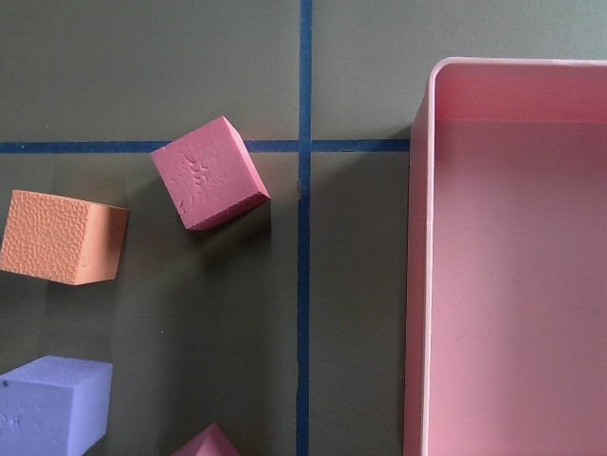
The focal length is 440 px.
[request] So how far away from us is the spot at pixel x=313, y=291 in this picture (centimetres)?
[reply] The spot at pixel x=313, y=291 sits about 36.6 centimetres away.
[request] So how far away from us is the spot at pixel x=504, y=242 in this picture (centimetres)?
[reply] The spot at pixel x=504, y=242 sits about 35.7 centimetres away.
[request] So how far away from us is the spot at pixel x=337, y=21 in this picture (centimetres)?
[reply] The spot at pixel x=337, y=21 sits about 37.0 centimetres away.
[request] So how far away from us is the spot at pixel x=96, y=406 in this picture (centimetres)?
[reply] The spot at pixel x=96, y=406 sits about 35.3 centimetres away.
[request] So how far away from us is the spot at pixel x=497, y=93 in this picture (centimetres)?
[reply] The spot at pixel x=497, y=93 sits about 30.7 centimetres away.
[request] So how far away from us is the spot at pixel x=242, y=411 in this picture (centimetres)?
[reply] The spot at pixel x=242, y=411 sits about 36.8 centimetres away.
